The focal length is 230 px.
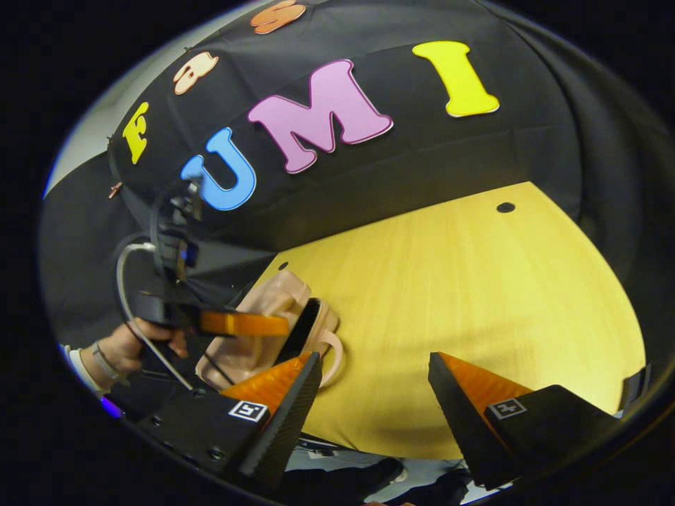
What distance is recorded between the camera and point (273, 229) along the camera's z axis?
861mm

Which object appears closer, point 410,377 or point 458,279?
point 410,377

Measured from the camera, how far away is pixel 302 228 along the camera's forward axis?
844 mm

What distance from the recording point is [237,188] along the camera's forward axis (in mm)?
717

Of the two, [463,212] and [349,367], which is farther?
[463,212]

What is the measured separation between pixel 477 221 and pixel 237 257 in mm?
986

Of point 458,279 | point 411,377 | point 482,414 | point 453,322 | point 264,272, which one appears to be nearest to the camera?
point 482,414

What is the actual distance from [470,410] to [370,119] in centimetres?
65.4

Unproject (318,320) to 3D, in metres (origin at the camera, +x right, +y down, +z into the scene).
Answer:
(-0.040, 0.151, 0.429)

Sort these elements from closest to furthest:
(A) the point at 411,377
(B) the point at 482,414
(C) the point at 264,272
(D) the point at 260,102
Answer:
1. (B) the point at 482,414
2. (A) the point at 411,377
3. (D) the point at 260,102
4. (C) the point at 264,272

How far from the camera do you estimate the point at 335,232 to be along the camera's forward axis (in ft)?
2.758

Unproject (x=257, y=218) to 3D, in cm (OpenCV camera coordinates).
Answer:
(-31.0, -14.8, 82.1)

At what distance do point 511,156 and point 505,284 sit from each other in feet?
1.520

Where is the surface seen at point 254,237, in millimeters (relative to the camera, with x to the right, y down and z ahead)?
(-354, -73, 912)

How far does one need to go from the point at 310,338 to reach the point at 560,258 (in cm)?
52.4

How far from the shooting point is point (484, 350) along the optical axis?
252mm

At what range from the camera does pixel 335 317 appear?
47.9 cm

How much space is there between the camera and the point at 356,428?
25.2cm

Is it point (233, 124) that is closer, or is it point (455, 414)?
point (455, 414)

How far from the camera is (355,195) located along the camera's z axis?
685 millimetres

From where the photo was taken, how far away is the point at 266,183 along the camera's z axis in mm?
696

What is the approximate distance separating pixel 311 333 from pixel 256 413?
350 millimetres

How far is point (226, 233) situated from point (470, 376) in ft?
3.265
